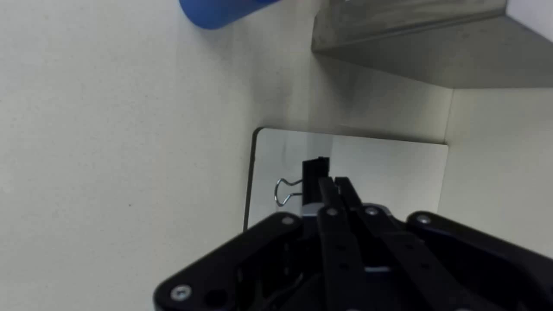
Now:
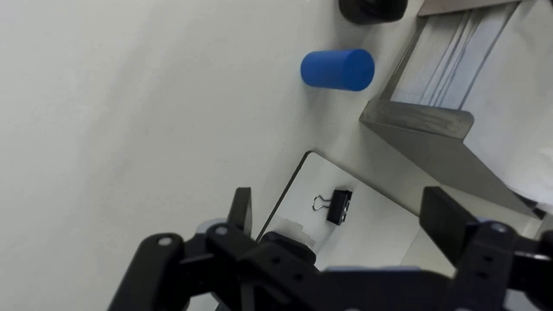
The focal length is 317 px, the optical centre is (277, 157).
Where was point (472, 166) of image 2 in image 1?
[515, 50]
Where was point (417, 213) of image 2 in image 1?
[440, 140]
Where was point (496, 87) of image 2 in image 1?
out of view
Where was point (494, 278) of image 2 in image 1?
on the gripper
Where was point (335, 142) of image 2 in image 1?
[290, 99]
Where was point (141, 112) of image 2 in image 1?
out of view
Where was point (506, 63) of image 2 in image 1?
out of view
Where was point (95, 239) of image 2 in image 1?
out of view
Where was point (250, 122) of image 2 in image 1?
[138, 128]
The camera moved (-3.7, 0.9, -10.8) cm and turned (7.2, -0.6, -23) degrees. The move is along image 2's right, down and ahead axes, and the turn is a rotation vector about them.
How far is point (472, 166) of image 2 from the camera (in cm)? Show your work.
Same point in image 1: (515, 50)
Lens distortion: small
Without the rotation = (515, 50) rotated by (-7.2, 0.6, 23) degrees = (532, 191)
Disparity in x = 532 − 472 = 60 px
Pixels from centre = 532 − 277 = 255 px
Depth = (focal length × move right − pixels from centre × move ahead) ÷ disparity = (317 × (-3.7) − 255 × (-10.8)) ÷ 60 = (-1172.9 − (-2754)) ÷ 60 = 1581.1 ÷ 60 = 26.4 cm
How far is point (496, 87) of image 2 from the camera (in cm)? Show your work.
Same point in image 1: out of view, so can't triangulate
Estimated depth ≈ 24.3 cm
